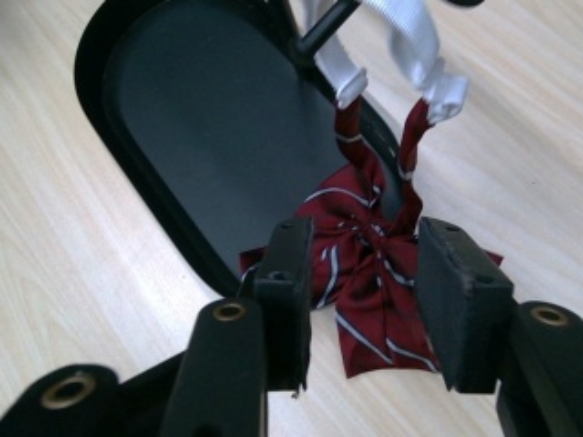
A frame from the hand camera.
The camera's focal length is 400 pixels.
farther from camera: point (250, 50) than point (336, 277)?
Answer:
yes
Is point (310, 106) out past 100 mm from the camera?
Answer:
yes
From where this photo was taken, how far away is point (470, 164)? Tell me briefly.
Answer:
Along the camera's viewing axis, point (470, 164) is 260 mm out.
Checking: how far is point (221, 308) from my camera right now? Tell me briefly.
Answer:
Point (221, 308) sits 72 mm from the camera.
